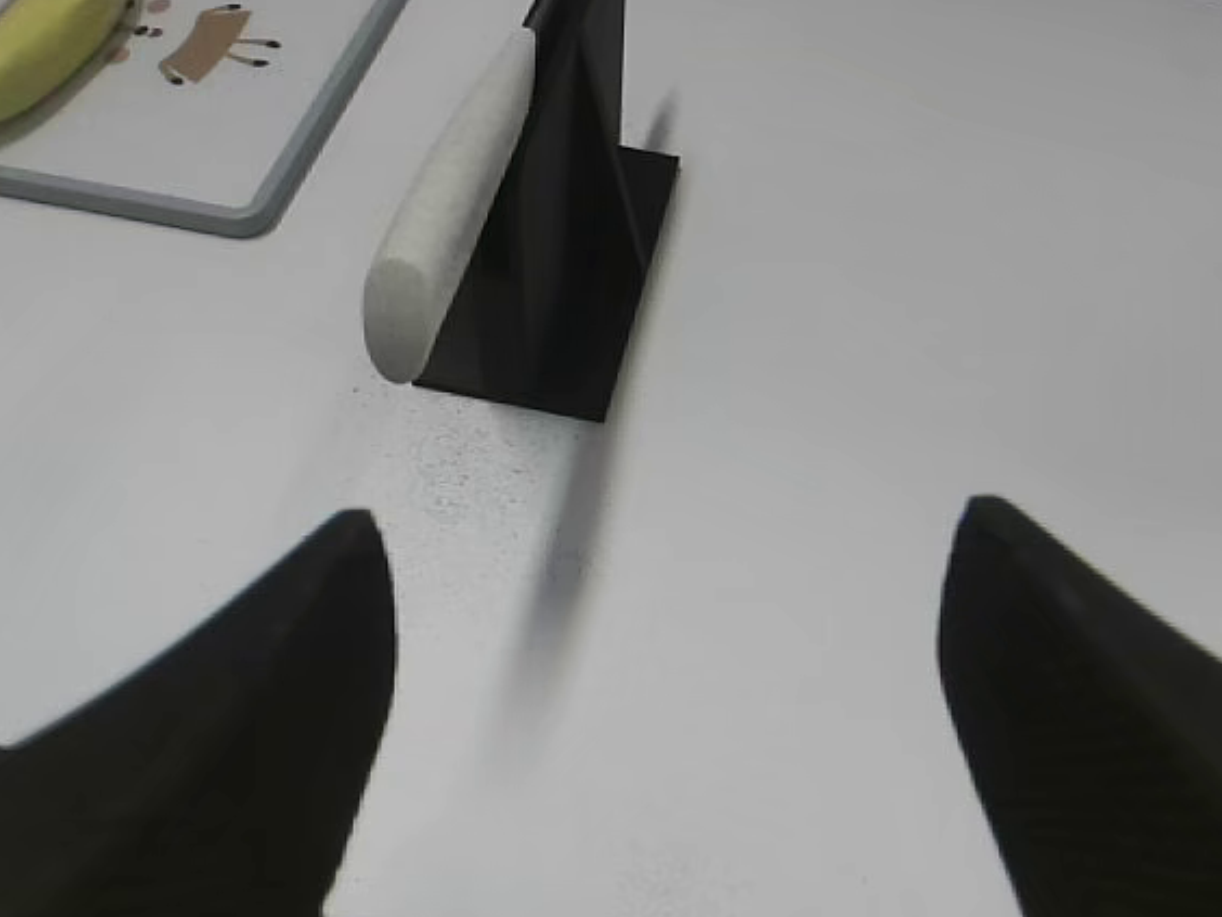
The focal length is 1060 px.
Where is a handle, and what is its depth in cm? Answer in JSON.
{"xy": [434, 233], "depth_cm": 26.5}
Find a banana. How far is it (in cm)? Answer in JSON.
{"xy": [55, 27], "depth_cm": 48.1}
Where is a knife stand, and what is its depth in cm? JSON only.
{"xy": [540, 319], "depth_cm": 39.7}
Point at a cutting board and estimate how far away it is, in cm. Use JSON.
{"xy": [193, 124], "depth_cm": 48.7}
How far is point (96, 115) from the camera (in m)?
0.486
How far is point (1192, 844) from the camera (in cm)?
7.3
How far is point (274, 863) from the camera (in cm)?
8.6
